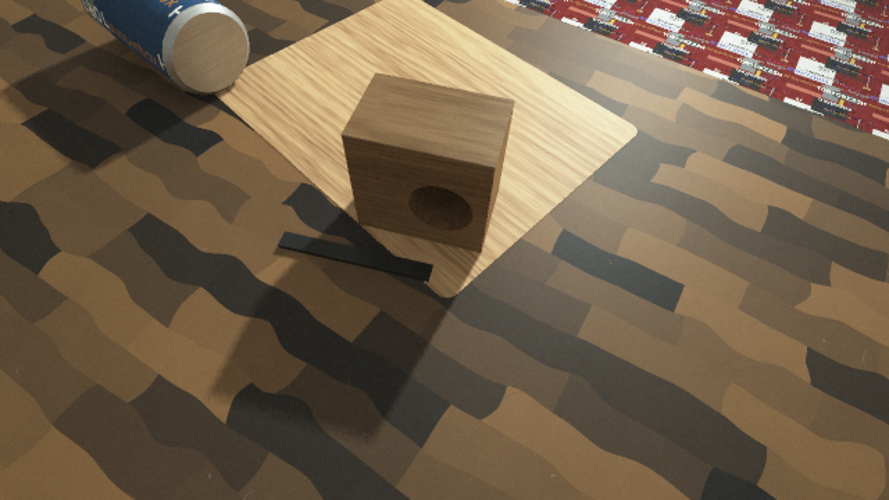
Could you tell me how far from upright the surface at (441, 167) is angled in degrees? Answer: 0°
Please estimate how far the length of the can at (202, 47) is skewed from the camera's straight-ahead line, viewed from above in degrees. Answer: 52°
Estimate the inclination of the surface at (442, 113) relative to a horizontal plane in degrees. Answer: 0°
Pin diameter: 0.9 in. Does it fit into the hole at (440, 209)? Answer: yes
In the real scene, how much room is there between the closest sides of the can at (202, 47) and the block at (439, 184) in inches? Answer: 5.7 in
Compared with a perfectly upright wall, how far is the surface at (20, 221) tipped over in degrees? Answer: 90°
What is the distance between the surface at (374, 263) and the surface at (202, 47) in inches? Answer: 8.0 in
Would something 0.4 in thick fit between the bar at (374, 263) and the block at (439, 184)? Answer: yes
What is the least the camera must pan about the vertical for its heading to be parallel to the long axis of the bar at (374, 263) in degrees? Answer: 78°
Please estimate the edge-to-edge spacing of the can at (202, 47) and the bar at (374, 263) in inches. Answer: 5.7 in
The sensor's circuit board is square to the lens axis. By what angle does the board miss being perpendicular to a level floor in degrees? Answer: 56°
